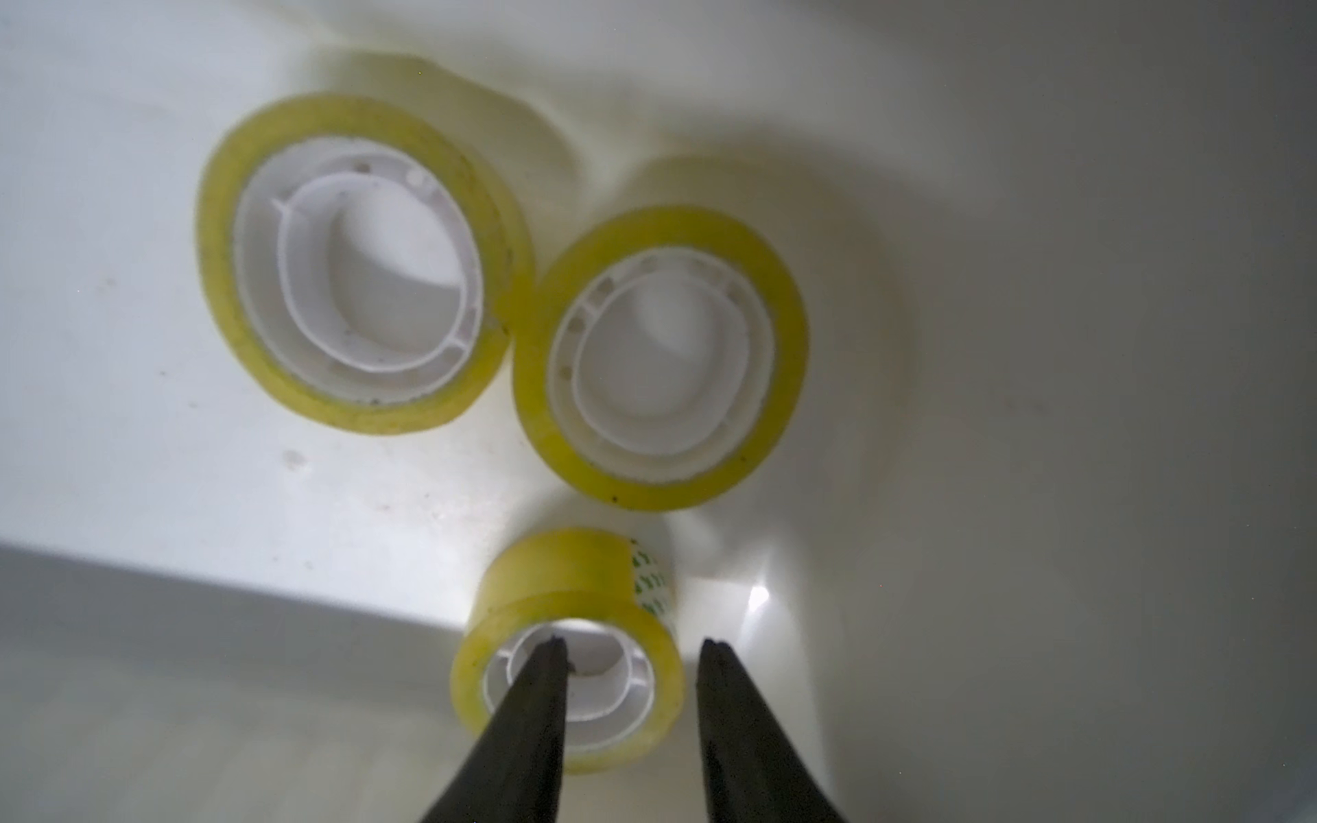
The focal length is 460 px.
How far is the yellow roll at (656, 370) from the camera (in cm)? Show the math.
Actual span ~ 4.6 cm
Edge pixels: (605, 501), (719, 212)
Span in pixels = sqrt((719 - 605)**2 + (501 - 212)**2) = 311 px
Distance from the camera = focal length * actual span / span in pixels = 460 * 4.6 / 311 = 6.8 cm
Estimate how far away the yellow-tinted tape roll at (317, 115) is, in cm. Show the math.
Actual span ~ 4.4 cm
Edge pixels: (286, 406), (423, 121)
Span in pixels = sqrt((423 - 286)**2 + (406 - 121)**2) = 316 px
Distance from the camera = focal length * actual span / span in pixels = 460 * 4.4 / 316 = 6.4 cm
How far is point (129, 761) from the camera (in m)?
0.11
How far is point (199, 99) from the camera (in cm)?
7.0
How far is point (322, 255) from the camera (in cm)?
7.5
